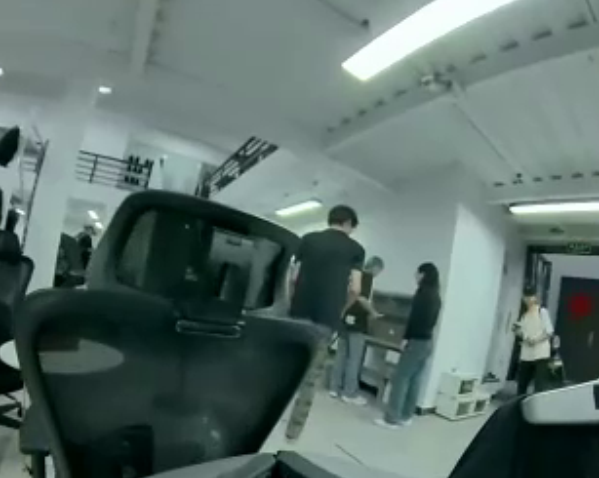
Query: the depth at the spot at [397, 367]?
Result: 262.3 cm
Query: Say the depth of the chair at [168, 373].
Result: 40.2 cm
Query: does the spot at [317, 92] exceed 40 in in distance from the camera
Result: Yes
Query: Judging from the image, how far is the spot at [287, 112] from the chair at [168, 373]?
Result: 310.1 cm
